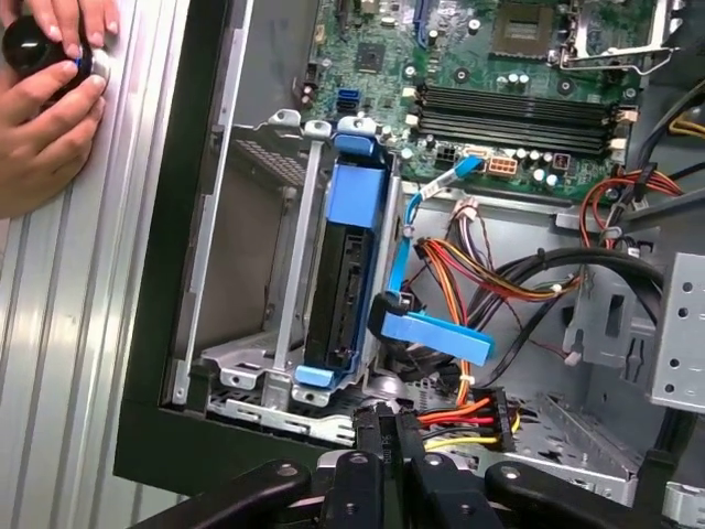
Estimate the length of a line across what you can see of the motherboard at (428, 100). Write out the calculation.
Real size ≈ 24.4 cm
Opposite edges: (301, 100), (637, 100)
Apparent size = 637 - 301 = 336 px
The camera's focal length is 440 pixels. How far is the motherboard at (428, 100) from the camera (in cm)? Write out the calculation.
Depth = focal length × real size / apparent size = 440 × 24.4 / 336 = 32.0 cm
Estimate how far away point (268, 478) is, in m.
0.103
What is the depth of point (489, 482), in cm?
10.7
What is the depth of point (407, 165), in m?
0.332
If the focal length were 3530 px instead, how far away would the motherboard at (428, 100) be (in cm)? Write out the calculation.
Depth = focal length × real size / apparent size = 3530 × 24.4 / 336 = 256.3 cm
